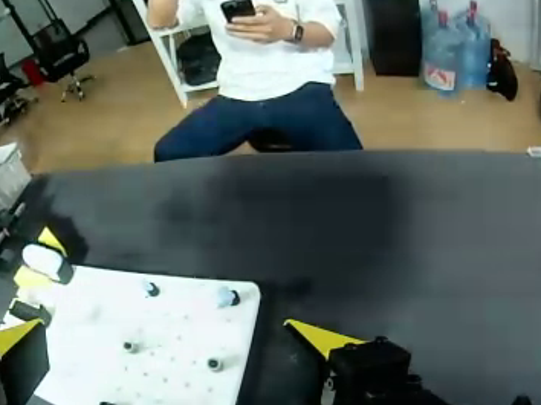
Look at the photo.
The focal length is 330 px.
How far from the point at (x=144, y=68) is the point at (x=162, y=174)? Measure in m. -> 2.91m
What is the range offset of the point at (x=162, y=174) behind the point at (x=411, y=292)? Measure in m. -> 0.16m
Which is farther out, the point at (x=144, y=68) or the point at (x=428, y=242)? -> the point at (x=144, y=68)
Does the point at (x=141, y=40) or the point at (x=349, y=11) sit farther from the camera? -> the point at (x=141, y=40)
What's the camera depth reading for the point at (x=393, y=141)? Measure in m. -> 1.50m
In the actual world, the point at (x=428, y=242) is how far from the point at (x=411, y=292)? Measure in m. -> 0.06m
